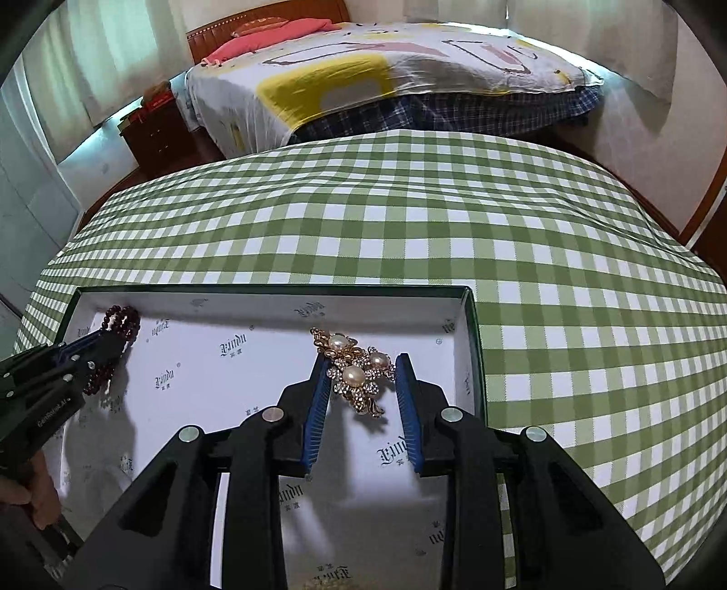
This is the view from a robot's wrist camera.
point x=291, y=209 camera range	19 centimeters
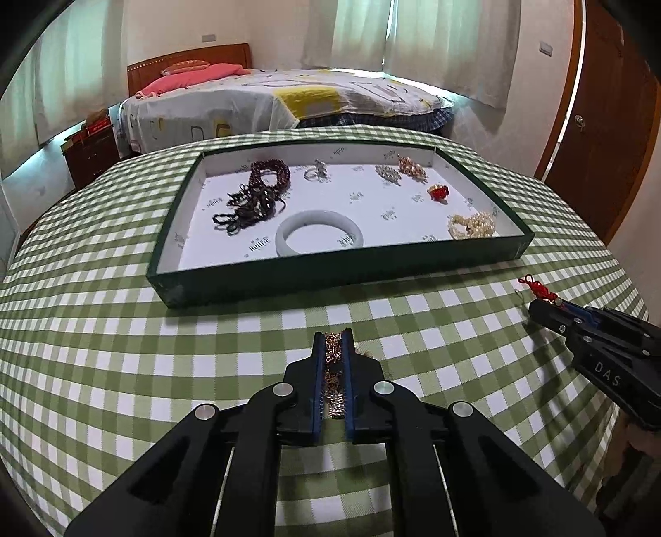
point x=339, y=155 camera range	30 centimeters
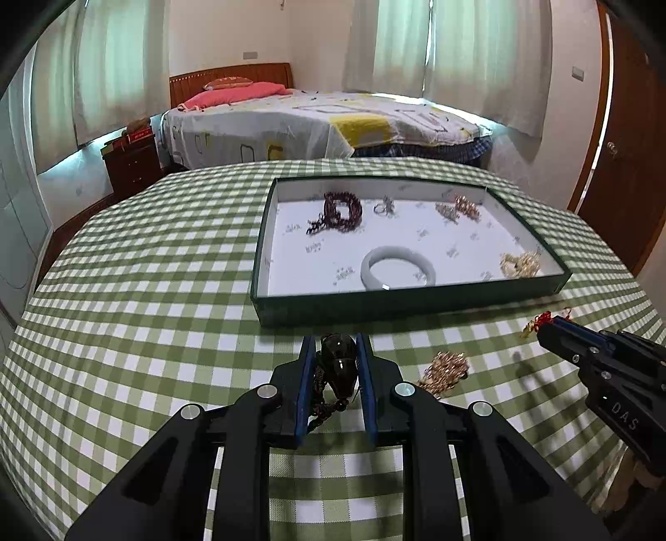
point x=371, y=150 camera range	63 centimeters
